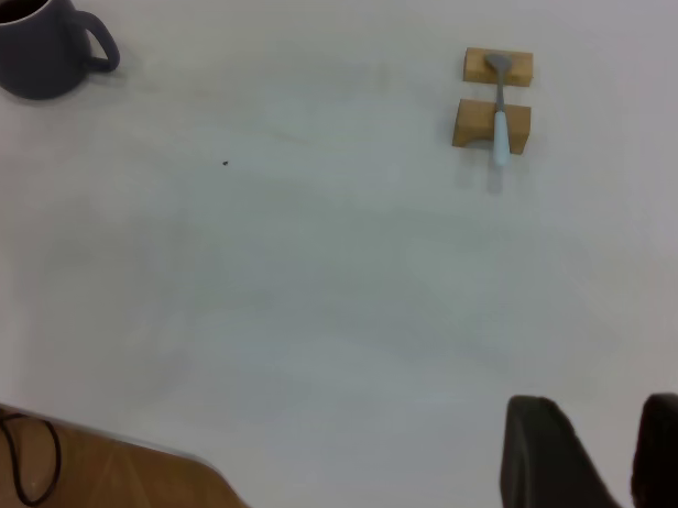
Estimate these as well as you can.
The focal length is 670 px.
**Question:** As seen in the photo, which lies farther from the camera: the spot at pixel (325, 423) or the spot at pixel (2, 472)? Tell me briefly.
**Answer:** I'd go with the spot at pixel (2, 472).

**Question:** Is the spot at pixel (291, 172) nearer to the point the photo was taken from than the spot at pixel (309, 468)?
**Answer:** Nope

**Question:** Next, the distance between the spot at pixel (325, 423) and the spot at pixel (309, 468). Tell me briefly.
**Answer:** Roughly 1.3 inches.

